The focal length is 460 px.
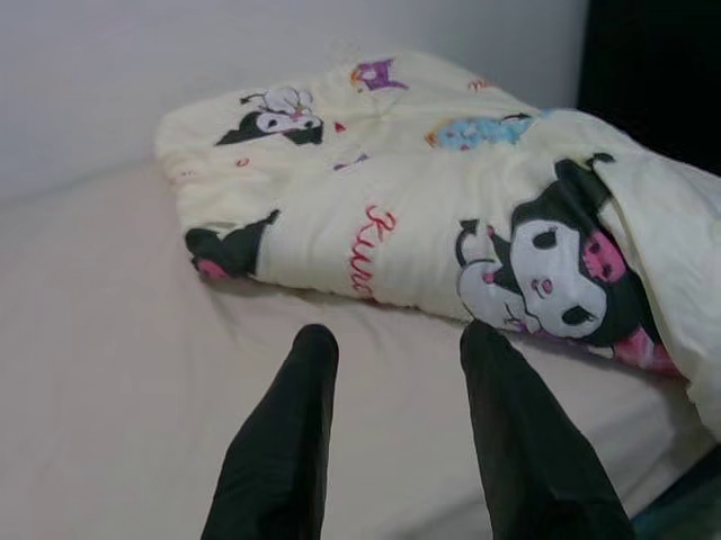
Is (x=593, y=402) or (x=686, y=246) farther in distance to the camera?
(x=593, y=402)

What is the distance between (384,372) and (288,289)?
0.169 m

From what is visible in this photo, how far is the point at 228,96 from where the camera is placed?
0.873 metres

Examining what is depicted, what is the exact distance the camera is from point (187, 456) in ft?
1.304

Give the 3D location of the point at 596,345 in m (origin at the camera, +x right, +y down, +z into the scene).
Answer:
(0.191, 0.063, 0.380)

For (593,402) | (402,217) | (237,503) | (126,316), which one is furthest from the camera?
(126,316)

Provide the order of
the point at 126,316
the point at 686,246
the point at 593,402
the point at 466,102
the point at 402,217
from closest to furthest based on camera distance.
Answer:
1. the point at 686,246
2. the point at 593,402
3. the point at 402,217
4. the point at 126,316
5. the point at 466,102

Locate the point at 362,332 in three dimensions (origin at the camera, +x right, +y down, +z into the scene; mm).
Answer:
(-3, 64, 472)

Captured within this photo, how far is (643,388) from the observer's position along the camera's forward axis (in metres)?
0.384

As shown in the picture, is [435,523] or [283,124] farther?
[283,124]

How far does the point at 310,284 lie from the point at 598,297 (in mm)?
276

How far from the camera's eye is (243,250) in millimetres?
497

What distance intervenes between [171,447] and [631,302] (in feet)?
1.327

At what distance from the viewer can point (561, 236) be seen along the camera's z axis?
384mm

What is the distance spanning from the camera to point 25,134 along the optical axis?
0.838 meters

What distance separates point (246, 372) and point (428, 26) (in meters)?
0.866

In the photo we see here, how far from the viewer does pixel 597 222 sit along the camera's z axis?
1.225 feet

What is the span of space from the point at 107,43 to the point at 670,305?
0.938 metres

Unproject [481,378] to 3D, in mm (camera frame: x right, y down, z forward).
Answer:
(23, 21, 91)

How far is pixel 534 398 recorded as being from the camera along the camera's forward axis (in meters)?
0.076

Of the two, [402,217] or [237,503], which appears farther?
[402,217]

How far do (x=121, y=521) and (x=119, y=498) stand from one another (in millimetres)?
20

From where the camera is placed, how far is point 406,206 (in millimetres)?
450
